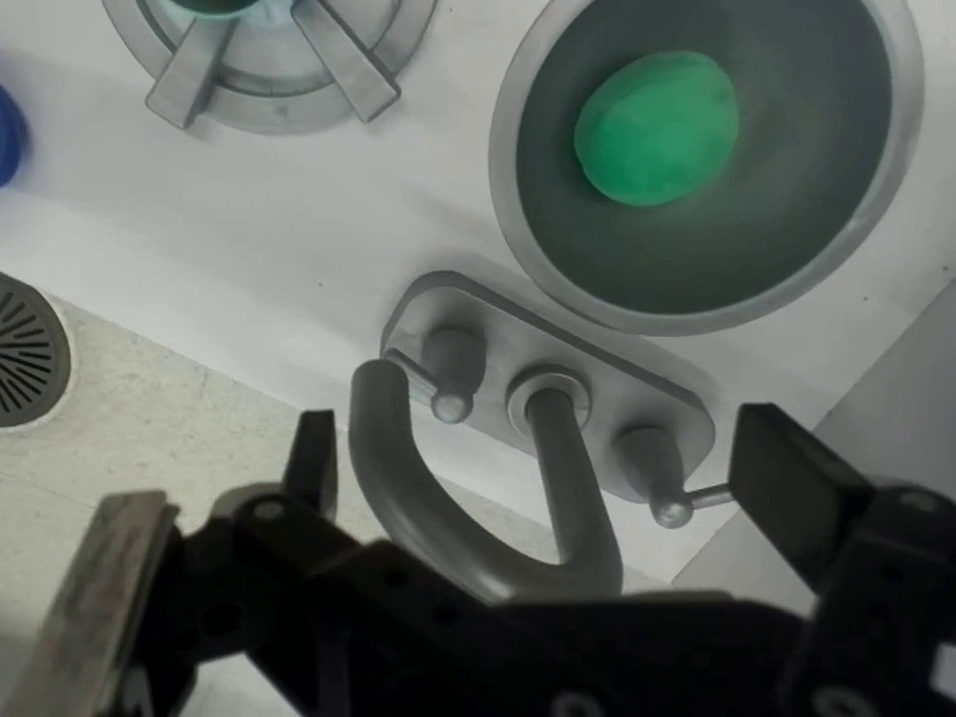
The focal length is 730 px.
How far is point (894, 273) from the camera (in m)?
0.32
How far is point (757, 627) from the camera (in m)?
0.09
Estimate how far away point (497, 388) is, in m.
0.34
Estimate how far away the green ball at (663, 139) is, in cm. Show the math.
Physical size ≈ 6.0 cm
Endpoints: (625, 67), (692, 193)
Size in pixels = √((692 − 625)² + (193 − 67)²) = 143 px
Distance = focal length × physical size ÷ size in pixels = 730 × 6.0 ÷ 143 = 30.6 cm
